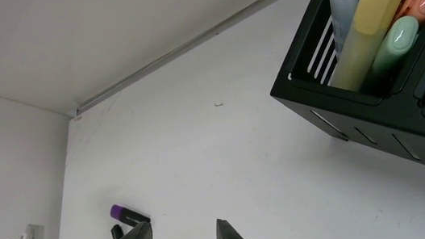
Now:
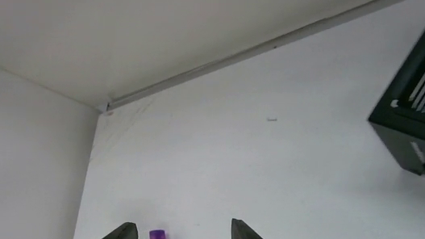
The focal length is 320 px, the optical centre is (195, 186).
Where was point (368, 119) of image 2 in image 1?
[271, 94]
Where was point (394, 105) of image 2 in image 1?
[290, 78]
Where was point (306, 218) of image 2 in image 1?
[255, 195]
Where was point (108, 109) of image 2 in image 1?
[78, 114]
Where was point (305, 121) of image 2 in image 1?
[247, 102]
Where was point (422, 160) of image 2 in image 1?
[332, 126]
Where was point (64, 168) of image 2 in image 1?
[41, 176]
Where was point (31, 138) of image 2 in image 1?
[4, 151]
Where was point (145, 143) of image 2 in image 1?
[112, 142]
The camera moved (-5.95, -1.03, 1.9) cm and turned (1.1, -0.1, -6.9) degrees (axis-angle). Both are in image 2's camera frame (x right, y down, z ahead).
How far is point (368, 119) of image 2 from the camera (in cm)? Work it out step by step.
Match in image 1: (271, 94)
Lens distortion: small
With the camera's turn undone = (271, 94) rotated by (-1.1, 0.1, 6.9) degrees = (281, 110)
Parallax in x = 281 - 368 = -87 px
Pixels from centre = 281 - 195 = 86 px
Depth = (focal length × move right - pixels from centre × move ahead) / parallax = (320 × (-5.95) - 86 × 1.9) / (-87) = (-1904 - 163.4) / (-87) = -2067.4 / (-87) = 23.8 cm
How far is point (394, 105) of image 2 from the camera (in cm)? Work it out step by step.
Match in image 1: (290, 78)
Lens distortion: small
With the camera's turn undone = (290, 78) rotated by (-1.1, 0.1, 6.9) degrees = (302, 97)
Parallax in x = 302 - 394 = -92 px
Pixels from centre = 302 - 195 = 107 px
Depth = (focal length × move right - pixels from centre × move ahead) / parallax = (320 × (-5.95) - 107 × 1.9) / (-92) = (-1904 - 203.3) / (-92) = -2107.3 / (-92) = 22.9 cm
